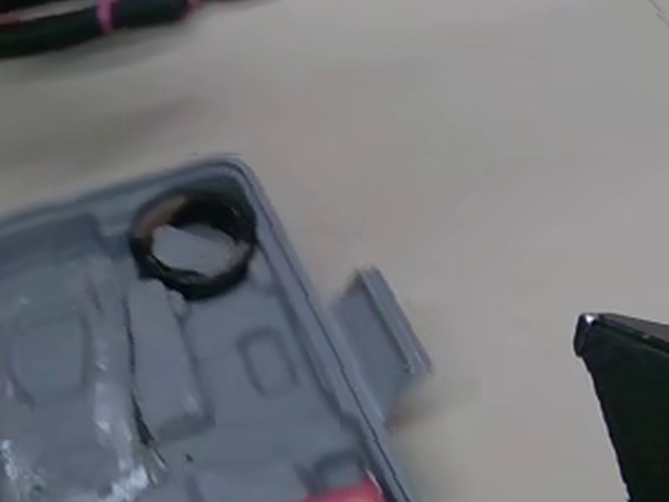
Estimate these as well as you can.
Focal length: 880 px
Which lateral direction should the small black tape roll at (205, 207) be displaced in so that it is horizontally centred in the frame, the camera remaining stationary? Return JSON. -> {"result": "right"}
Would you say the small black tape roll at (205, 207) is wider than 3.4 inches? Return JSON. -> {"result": false}
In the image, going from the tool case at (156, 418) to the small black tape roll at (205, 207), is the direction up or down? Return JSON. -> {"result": "up"}
